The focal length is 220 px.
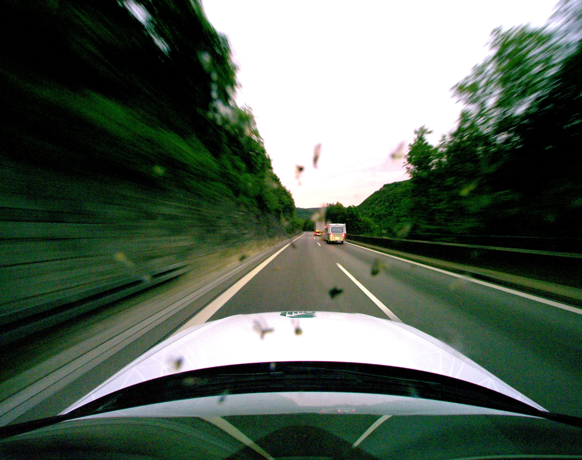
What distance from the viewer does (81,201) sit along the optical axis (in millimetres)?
3857

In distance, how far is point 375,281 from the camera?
6.33 meters

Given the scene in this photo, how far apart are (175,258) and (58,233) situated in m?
2.64

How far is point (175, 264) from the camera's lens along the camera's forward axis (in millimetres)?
5780

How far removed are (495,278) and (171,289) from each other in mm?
8728

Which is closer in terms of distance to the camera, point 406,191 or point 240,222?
point 240,222

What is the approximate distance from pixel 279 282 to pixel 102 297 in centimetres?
395

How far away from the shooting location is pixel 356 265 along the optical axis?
943cm

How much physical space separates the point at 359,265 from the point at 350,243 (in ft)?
52.8

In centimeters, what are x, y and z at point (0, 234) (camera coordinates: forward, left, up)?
(264, 358, -7)

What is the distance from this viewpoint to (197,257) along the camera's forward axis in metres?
7.03

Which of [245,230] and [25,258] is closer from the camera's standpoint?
[25,258]

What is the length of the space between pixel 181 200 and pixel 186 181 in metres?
1.08

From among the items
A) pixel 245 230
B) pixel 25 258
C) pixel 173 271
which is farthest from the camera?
pixel 245 230

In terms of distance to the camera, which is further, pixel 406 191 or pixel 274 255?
pixel 406 191

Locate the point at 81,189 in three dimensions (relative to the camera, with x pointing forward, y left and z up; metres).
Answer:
(3.98, 3.90, 0.71)

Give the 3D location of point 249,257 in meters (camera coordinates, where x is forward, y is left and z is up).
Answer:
(12.38, 2.57, -1.62)

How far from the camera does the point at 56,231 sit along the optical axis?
3299mm

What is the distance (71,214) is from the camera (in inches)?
141

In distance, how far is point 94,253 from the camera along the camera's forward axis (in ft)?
12.2

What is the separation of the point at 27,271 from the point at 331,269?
7.47 meters

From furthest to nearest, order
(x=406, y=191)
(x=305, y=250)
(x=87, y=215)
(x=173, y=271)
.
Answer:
(x=406, y=191)
(x=305, y=250)
(x=173, y=271)
(x=87, y=215)

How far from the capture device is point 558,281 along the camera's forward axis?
5.25 m
